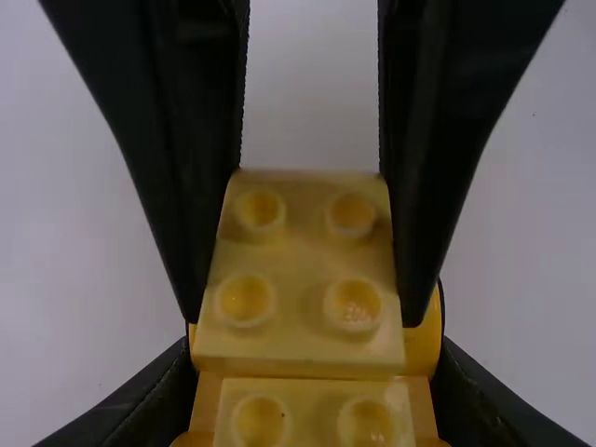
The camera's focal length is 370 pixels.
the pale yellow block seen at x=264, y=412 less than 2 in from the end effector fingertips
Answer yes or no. Yes
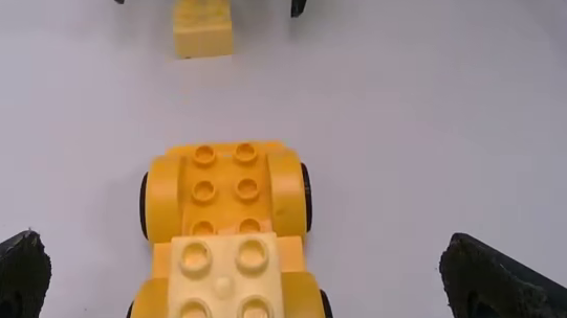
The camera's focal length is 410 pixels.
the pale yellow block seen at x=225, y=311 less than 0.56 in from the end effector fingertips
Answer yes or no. No
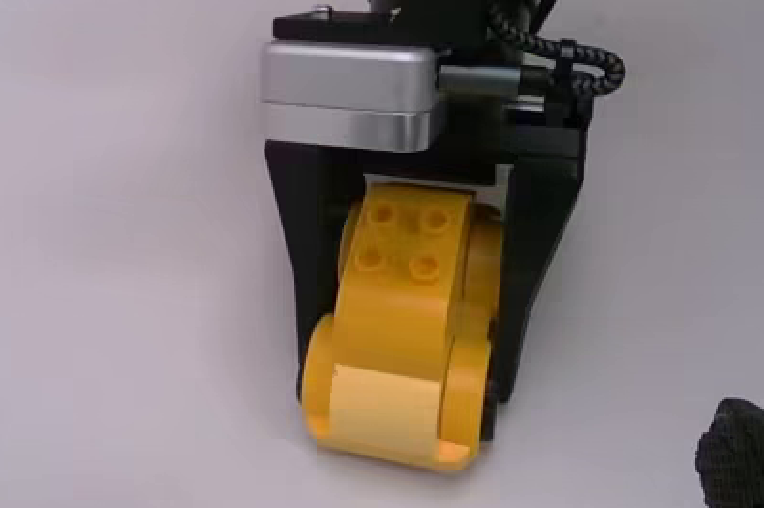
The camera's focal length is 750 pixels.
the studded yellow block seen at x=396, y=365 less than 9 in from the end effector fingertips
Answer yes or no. Yes
